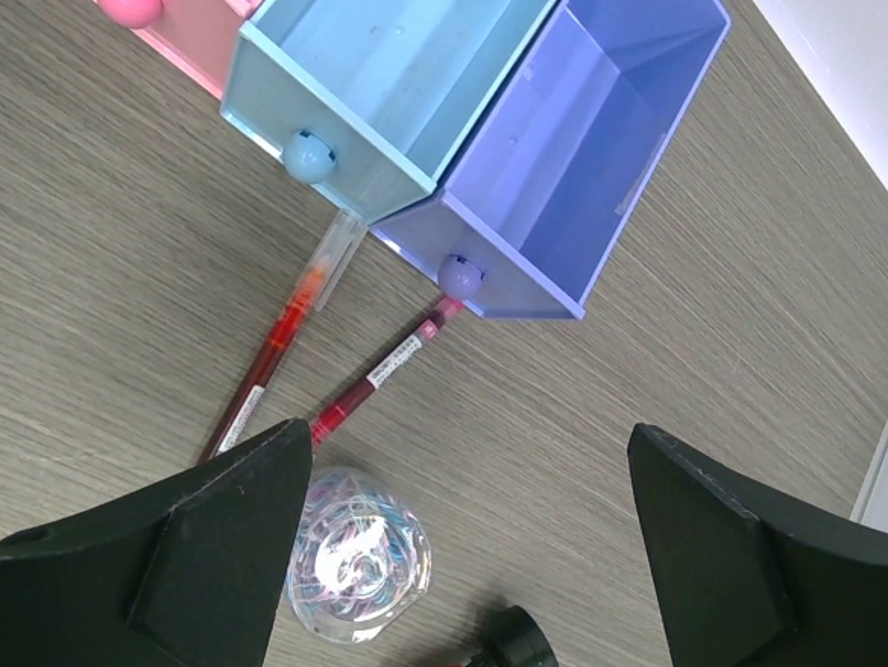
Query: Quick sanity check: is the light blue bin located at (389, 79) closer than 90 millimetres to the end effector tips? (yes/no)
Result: No.
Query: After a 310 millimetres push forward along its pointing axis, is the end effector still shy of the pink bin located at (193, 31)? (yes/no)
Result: No.
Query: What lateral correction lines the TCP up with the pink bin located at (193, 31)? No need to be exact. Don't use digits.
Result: Left: ninety-five millimetres.
